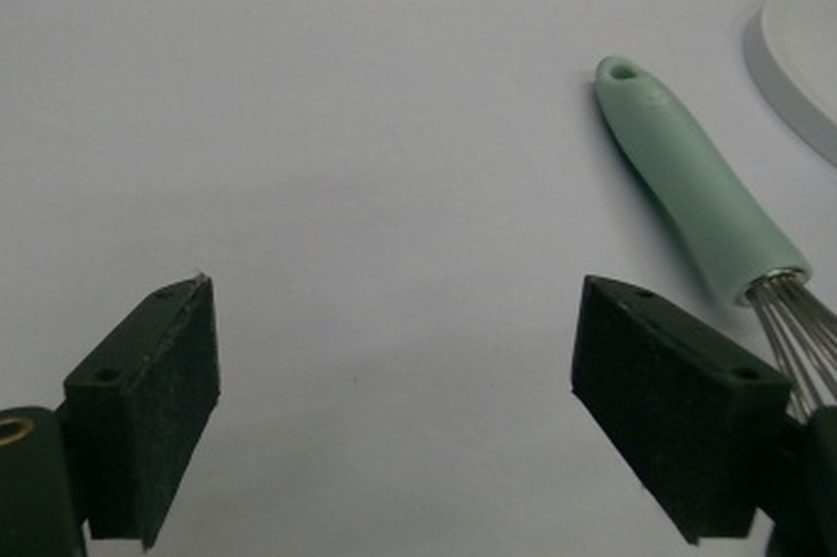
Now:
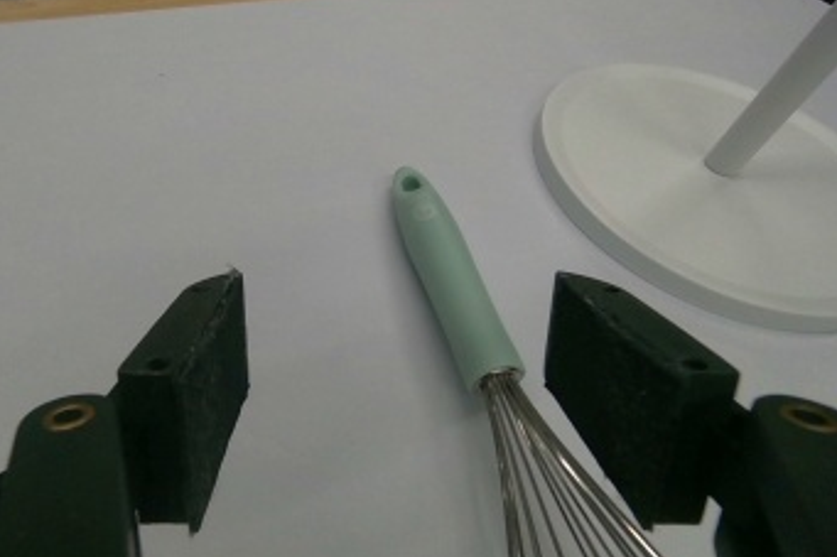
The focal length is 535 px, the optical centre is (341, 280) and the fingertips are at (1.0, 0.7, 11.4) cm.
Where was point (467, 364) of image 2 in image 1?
[719, 270]
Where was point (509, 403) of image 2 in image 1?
[790, 311]
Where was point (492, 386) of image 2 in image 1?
[762, 293]
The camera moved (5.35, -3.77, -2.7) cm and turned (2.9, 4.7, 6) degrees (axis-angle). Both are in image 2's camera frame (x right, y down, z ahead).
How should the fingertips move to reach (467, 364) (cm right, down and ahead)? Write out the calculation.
Same point in image 1: (719, 270)
Lens distortion: small
With the camera's turn undone = (719, 270) rotated by (-2.9, -4.7, -6) degrees = (655, 262)
Shift in x = 655 − 467 = 188 px
Pixels from centre = 655 − 341 = 314 px
Depth = (focal length × move right − pixels from centre × move ahead) / shift = (535 × 5.35 − 314 × (-2.7)) / 188 = (2862.25 − (-847.8)) / 188 = 3710.05 / 188 = 19.7 cm
Right of the camera = (x − centre x) × depth / focal length = (467 − 341) × 19.7 / 535 = 4.6 cm
Down from the camera = (y − centre y) × depth / focal length = (364 − 280) × 19.7 / 535 = 3.1 cm
Offset = (right, down, depth) − fingertips = (4.6, 3.1, 19.7) − (1.0, 0.7, 11.4) = (3.6, 2.4, 8.3) cm
Between the fingers? no
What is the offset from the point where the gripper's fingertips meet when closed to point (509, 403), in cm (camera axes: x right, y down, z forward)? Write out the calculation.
Same point in image 1: (790, 311)
Lens distortion: small
With the camera's turn undone = (790, 311) rotated by (-2.9, -4.7, -6) degrees = (723, 293)
Shift in x = 723 − 509 = 214 px
Pixels from centre = 723 − 341 = 382 px
Depth = (focal length × move right − pixels from centre × move ahead) / shift = (535 × 5.35 − 382 × (-2.7)) / 214 = (2862.25 − (-1031.4)) / 214 = 3893.65 / 214 = 18.2 cm
Right of the camera = (x − centre x) × depth / focal length = (509 − 341) × 18.2 / 535 = 5.7 cm
Down from the camera = (y − centre y) × depth / focal length = (403 − 280) × 18.2 / 535 = 4.2 cm
Offset = (right, down, depth) − fingertips = (5.7, 4.2, 18.2) − (1.0, 0.7, 11.4) = (4.7, 3.5, 6.8) cm
Between the fingers? no
